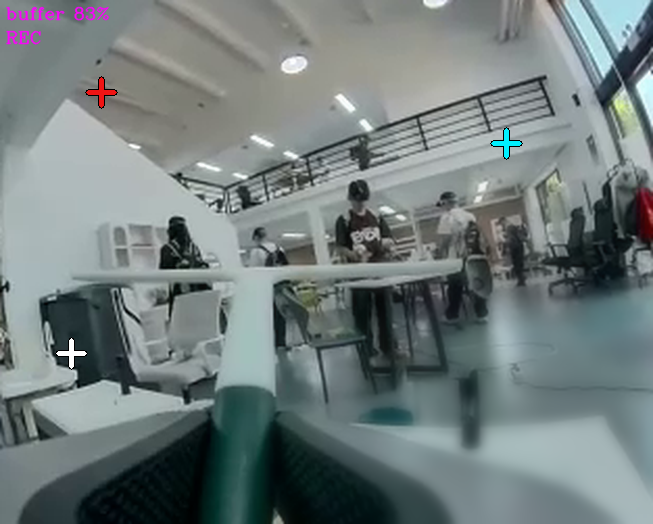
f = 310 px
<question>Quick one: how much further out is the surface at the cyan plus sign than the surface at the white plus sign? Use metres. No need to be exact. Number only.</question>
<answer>3.5</answer>
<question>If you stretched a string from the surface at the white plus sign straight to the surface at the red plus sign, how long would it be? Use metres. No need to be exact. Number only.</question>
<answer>6.4</answer>
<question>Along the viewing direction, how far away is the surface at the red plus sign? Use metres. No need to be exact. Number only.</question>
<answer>5.2</answer>
